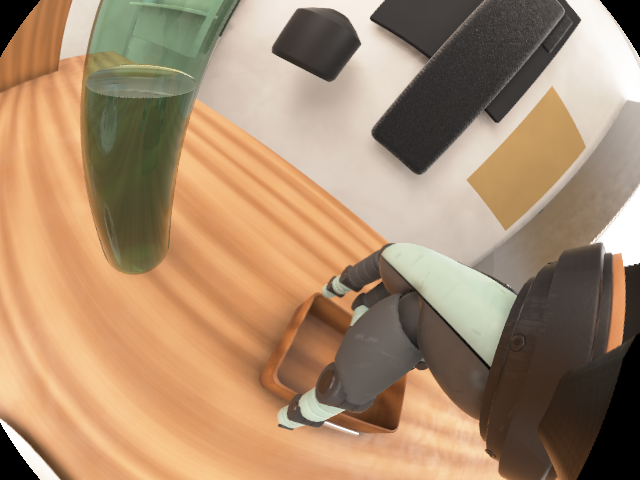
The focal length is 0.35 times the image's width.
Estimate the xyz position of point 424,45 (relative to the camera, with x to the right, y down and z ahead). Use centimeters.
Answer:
(41.6, -77.4, 57.2)

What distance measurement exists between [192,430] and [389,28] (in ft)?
3.836

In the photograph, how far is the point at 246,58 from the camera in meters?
0.871

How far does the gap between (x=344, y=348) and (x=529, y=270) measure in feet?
3.702

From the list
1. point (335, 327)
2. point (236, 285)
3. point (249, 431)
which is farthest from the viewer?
point (335, 327)

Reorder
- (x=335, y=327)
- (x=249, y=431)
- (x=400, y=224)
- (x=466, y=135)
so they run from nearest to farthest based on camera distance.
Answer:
(x=249, y=431) < (x=335, y=327) < (x=466, y=135) < (x=400, y=224)

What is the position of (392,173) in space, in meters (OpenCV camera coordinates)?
(0.350, -0.321, 1.002)

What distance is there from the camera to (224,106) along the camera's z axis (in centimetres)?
106.6

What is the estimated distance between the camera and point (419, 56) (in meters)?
0.658

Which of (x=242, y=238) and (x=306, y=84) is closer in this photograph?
(x=242, y=238)

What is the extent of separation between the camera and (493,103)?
1.940 feet

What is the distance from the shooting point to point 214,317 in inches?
7.00

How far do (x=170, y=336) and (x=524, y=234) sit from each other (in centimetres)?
137.7

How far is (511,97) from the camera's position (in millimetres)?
537

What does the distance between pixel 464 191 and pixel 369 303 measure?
105.5 cm

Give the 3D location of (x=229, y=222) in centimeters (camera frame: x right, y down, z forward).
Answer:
(-11.0, -2.1, 25.4)

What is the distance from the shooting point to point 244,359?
0.554 feet

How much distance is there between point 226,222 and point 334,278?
0.500 ft

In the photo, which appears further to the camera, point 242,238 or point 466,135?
point 466,135

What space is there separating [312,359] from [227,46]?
147.3 cm

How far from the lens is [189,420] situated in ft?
0.357

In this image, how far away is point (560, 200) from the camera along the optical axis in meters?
0.637

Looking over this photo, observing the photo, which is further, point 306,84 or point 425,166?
point 306,84
